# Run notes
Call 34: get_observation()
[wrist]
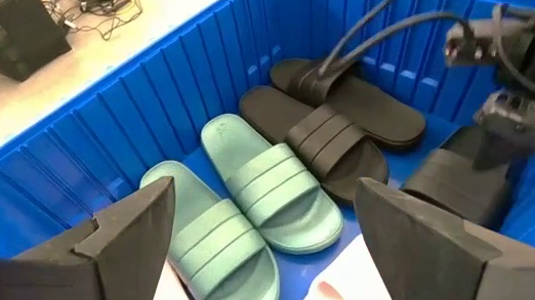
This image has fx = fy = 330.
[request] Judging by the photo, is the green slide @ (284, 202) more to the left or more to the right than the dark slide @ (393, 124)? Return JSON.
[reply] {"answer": "left"}
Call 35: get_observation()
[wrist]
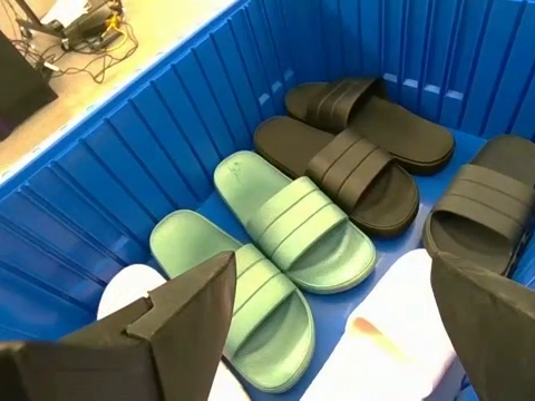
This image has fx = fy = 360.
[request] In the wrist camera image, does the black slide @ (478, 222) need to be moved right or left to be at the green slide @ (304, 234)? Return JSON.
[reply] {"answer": "left"}
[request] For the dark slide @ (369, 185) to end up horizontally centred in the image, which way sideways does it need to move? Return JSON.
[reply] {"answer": "left"}
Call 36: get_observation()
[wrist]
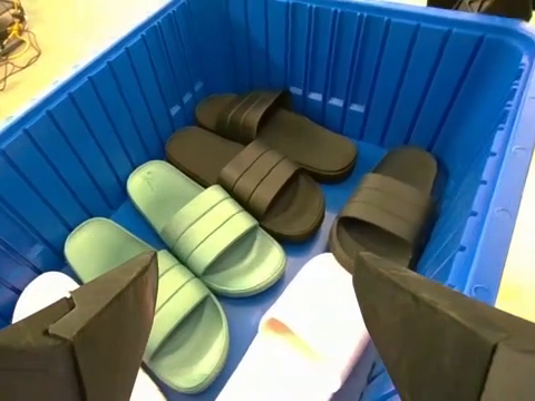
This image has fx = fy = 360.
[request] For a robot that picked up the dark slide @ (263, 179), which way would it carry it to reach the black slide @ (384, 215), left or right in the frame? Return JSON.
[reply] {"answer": "right"}
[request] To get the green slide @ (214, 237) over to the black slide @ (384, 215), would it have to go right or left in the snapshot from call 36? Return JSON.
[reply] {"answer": "right"}
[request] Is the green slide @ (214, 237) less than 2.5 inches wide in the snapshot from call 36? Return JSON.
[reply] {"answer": false}
